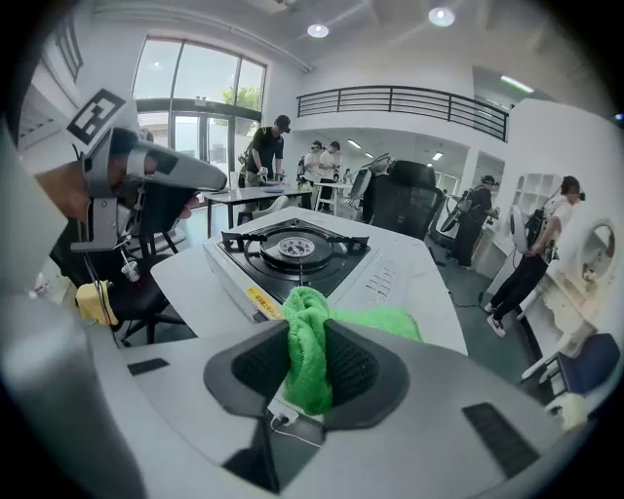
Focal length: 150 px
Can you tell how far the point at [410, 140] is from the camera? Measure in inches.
121.8 inches

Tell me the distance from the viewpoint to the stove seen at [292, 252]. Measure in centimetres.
24.8 centimetres

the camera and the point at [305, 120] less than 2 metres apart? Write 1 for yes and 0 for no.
0

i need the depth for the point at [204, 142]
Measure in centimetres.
274.7 centimetres

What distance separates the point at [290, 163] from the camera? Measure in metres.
4.861 metres

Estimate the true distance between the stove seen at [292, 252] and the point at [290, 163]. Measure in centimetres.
558.3 centimetres

